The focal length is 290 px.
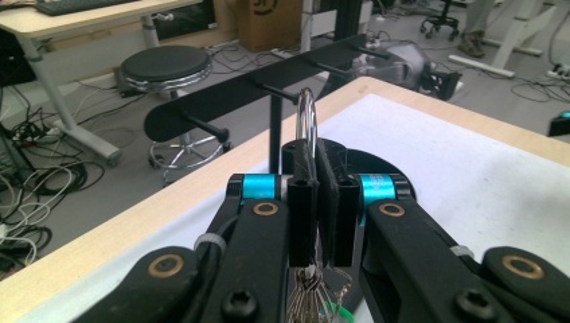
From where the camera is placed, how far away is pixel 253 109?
1798 mm

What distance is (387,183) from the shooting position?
0.290 feet

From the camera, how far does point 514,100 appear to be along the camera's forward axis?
78.17 inches

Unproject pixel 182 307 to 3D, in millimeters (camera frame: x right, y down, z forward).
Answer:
(-18, 26, 51)

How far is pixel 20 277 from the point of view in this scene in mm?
308

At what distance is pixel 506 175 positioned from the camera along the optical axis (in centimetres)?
42.3

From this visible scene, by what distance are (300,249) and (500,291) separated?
1.96 inches

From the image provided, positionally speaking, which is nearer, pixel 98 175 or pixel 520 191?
pixel 520 191

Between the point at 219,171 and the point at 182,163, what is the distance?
992 mm

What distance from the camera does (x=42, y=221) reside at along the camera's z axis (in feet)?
3.675

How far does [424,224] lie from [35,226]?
1.442 meters

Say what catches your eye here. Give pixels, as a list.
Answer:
- hanger bar (222, 97)

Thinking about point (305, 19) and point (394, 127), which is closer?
point (394, 127)

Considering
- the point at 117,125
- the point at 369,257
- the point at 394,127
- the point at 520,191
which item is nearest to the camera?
the point at 369,257

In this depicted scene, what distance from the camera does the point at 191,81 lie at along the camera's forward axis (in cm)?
99.7

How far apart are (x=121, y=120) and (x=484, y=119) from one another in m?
1.740

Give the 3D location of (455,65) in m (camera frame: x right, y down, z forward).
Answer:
(1.409, -0.798, 2.404)

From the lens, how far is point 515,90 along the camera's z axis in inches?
82.30
